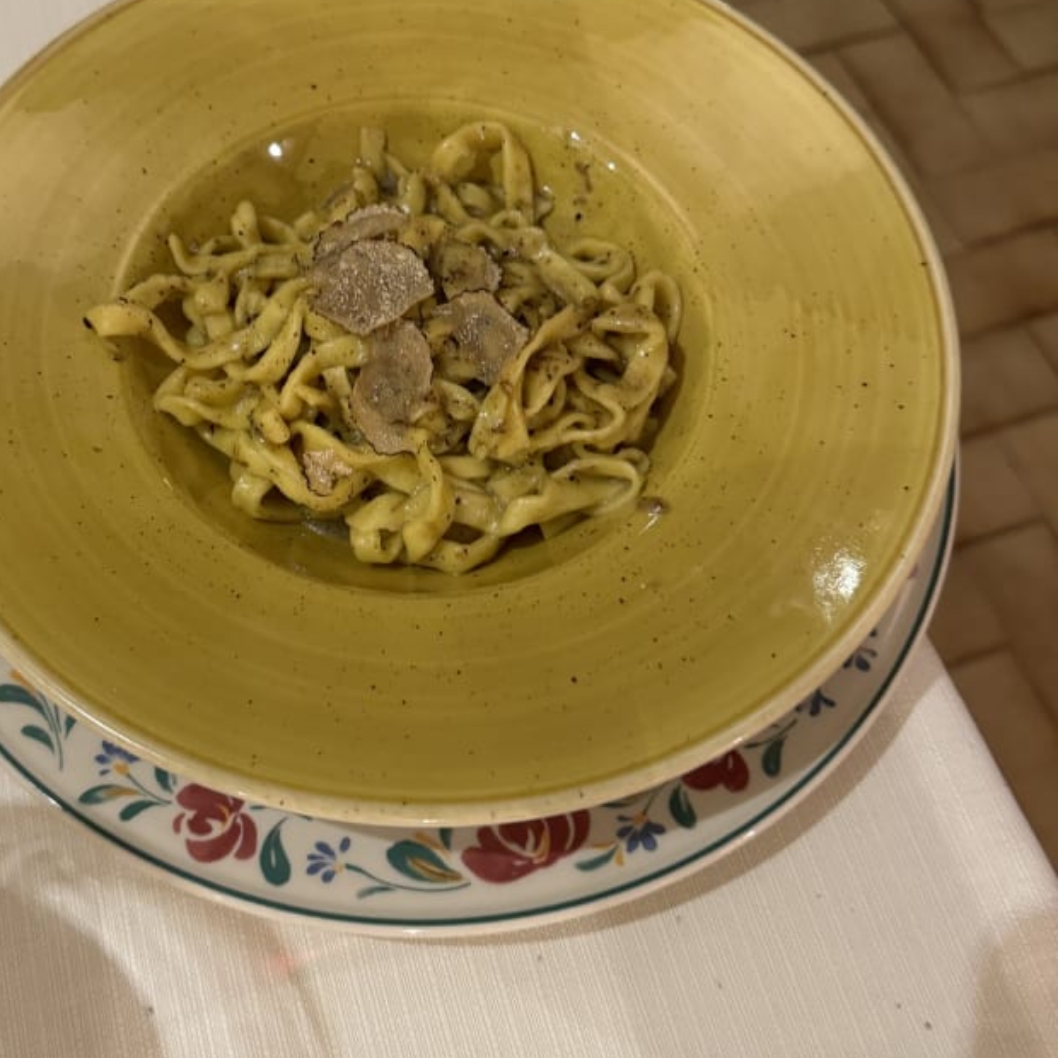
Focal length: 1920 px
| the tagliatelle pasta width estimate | 7 inches |
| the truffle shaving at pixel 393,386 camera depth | 21 inches |
